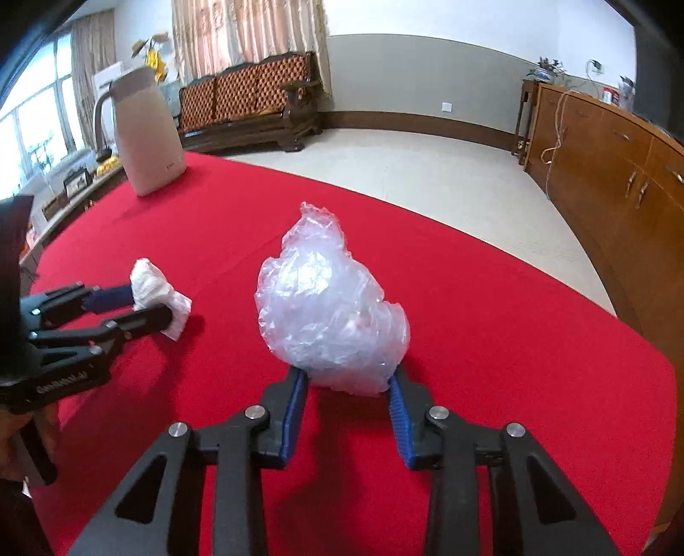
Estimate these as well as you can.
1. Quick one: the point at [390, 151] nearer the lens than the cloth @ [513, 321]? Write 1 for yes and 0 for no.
0
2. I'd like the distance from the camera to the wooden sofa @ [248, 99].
176.1 centimeters
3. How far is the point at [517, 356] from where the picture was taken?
13.7 centimeters
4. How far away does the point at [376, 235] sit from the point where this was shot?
22.4 centimeters
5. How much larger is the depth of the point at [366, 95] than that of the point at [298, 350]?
170.8 centimeters
